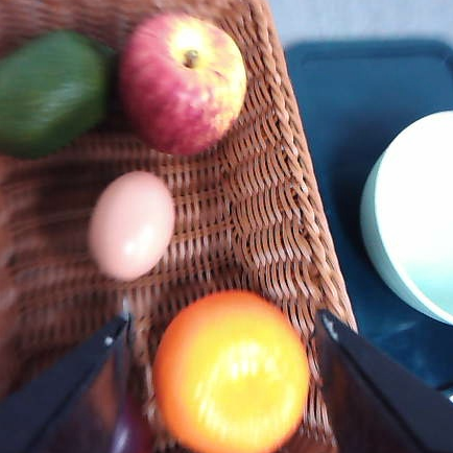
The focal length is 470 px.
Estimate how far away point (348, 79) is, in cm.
36.3
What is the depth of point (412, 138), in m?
0.307
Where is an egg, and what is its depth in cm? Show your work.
Location: (133, 224)
Endpoints: (114, 277), (149, 172)
Size in the image = √((149 − 114)² + (277 − 172)²) = 111 px
Physical size ≈ 5.9 cm
Depth = focal length × physical size / size in the image = 470 × 5.9 / 111 = 25.0 cm
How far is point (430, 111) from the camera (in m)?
0.378
